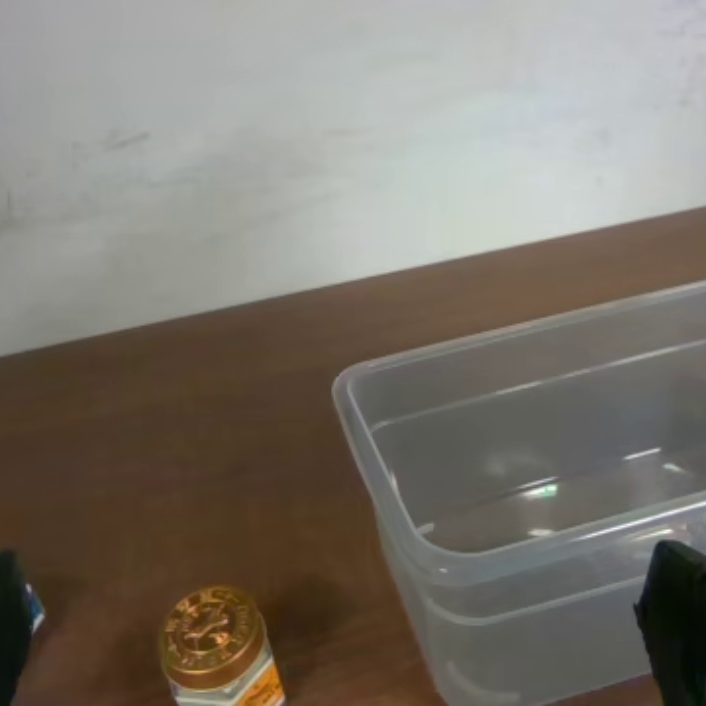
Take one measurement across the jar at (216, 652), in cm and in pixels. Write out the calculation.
True size ≈ 3.8 cm
Edges: (163, 668), (265, 639)
Size in pixels = √((265 - 163)² + (668 - 639)²) = 106 px
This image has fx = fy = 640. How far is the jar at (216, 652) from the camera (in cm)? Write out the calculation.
Depth = focal length × true size / size in pixels = 640 × 3.8 / 106 = 22.9 cm
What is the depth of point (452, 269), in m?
0.635
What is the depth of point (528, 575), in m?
0.196
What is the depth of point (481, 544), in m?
0.324
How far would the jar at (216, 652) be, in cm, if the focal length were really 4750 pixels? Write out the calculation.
Depth = focal length × true size / size in pixels = 4750 × 3.8 / 106 = 170.3 cm
